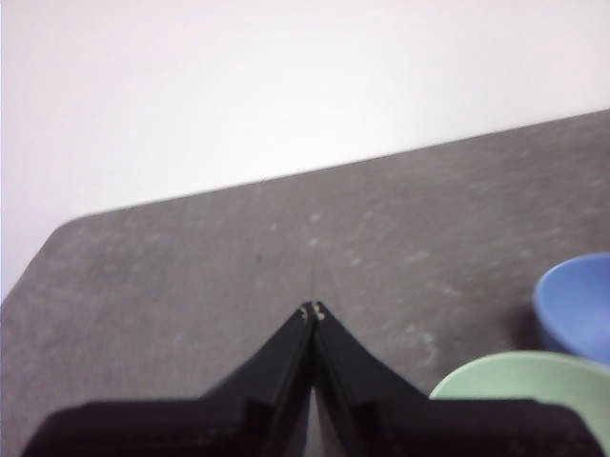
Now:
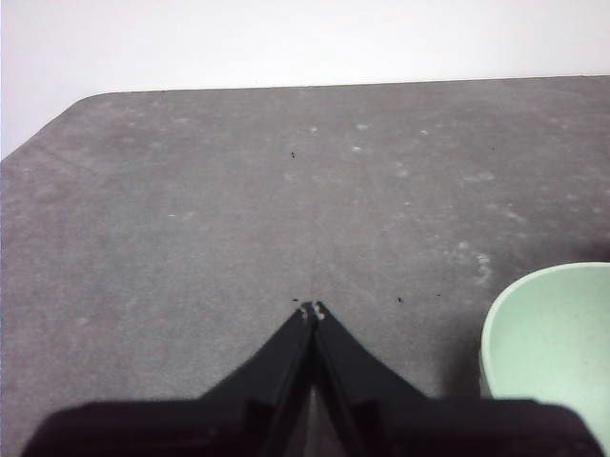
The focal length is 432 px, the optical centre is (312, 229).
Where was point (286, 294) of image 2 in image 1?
hidden
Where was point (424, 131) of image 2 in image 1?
[368, 214]
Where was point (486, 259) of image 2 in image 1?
[431, 338]
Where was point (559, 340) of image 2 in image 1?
hidden
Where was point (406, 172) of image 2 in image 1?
[358, 260]
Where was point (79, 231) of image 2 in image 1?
[84, 373]
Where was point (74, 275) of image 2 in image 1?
hidden
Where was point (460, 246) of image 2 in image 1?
[409, 329]
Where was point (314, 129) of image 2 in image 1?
[274, 227]
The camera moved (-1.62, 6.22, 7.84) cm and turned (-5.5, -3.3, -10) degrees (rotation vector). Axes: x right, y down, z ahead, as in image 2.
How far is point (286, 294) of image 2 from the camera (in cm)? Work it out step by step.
Match in image 1: hidden, so can't triangulate
Estimated depth: about 31.7 cm
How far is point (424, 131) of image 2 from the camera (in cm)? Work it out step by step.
Match in image 1: (368, 214)
Lens distortion: small
Corrected for the turn = (368, 214) rotated by (5.5, 3.3, 10) degrees = (399, 184)
Shift in y = 184 - 131 = 53 px
Pixels from centre = 184 - 229 = -45 px
Depth = (focal length * move down - pixels from centre * move ahead) / shift = (432 * 6.22 - (-45) * 7.84) / 53 = (2687.04 - (-352.8)) / 53 = 3039.84 / 53 = 57.4 cm
